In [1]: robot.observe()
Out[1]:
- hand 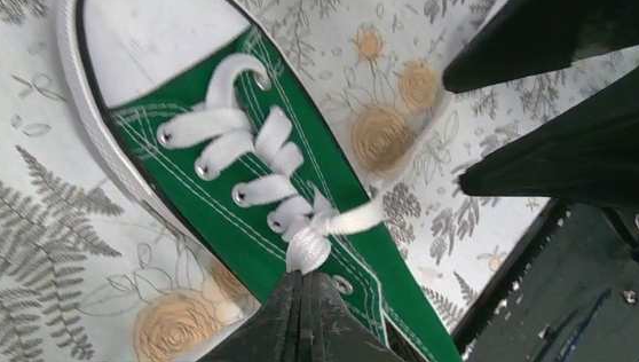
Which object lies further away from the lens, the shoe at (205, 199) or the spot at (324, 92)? the spot at (324, 92)
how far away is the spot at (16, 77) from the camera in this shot about 20.9 cm
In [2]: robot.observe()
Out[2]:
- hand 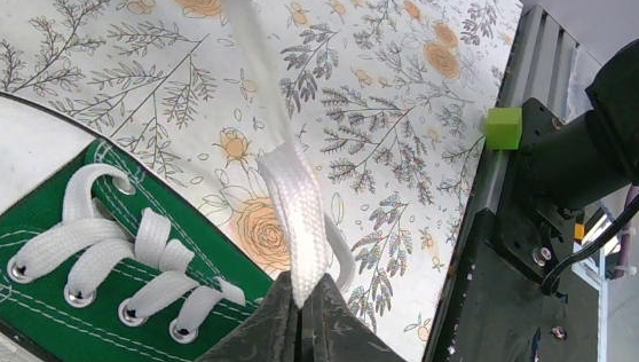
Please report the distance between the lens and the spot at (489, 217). about 35.4 cm
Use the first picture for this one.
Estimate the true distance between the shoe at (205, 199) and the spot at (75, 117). about 7.5 cm
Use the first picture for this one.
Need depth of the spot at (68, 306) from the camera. about 20.4 cm
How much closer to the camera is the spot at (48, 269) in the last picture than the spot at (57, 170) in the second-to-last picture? 6.1 cm
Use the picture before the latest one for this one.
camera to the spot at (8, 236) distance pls about 19.9 cm
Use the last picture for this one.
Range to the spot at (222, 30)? about 31.8 cm
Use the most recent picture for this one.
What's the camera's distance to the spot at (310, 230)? about 11.8 cm
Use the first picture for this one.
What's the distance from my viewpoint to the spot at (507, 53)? about 20.2 cm
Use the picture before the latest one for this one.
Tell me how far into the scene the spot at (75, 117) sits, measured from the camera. about 21.6 cm
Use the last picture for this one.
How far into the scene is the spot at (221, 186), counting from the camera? about 25.8 cm
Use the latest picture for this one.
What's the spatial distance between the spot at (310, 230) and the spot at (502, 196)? about 29.2 cm
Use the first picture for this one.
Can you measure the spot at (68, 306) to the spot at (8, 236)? about 3.7 cm
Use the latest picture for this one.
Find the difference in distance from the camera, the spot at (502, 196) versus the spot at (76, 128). about 17.9 cm
